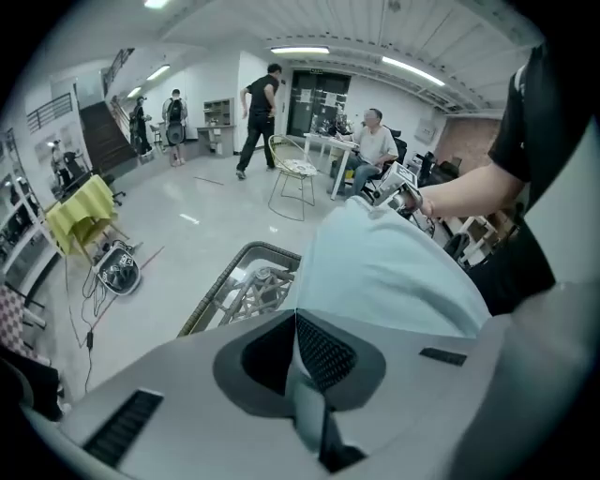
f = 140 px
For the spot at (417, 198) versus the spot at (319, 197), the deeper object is the spot at (319, 197).
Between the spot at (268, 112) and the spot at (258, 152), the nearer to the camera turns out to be the spot at (268, 112).
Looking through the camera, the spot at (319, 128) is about 1.72 m away.
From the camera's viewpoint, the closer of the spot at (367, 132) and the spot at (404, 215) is the spot at (404, 215).
